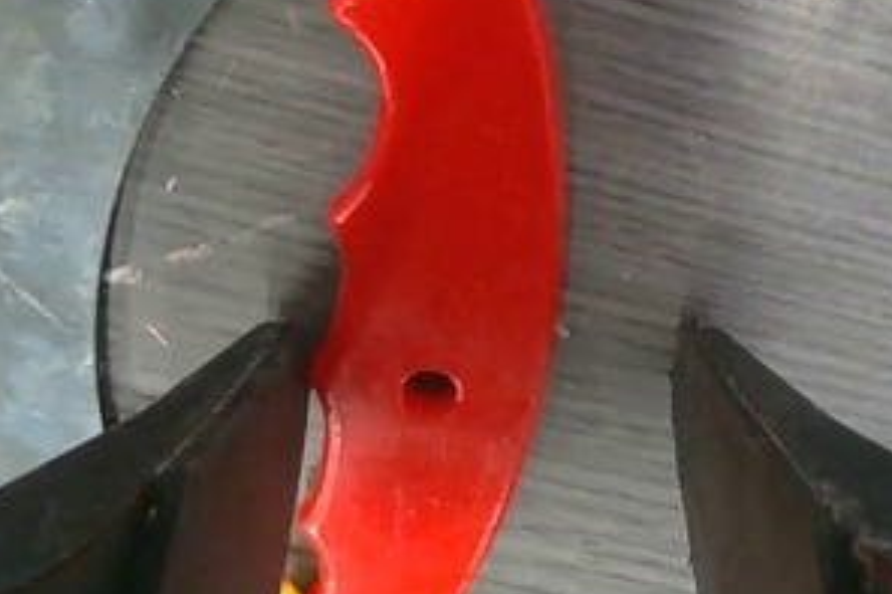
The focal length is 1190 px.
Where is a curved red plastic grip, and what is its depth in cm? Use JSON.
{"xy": [450, 224], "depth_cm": 13.5}
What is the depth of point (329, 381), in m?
0.146
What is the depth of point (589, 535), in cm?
16.4
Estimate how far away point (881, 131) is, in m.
0.136
